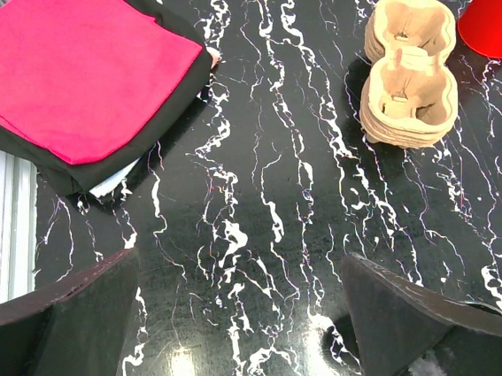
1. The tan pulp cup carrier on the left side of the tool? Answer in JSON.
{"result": false}
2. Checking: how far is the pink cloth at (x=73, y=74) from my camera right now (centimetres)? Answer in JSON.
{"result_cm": 42.5}
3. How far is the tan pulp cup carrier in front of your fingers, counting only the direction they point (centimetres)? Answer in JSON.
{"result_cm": 33.0}
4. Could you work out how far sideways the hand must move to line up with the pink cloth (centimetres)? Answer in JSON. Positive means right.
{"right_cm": -21.6}
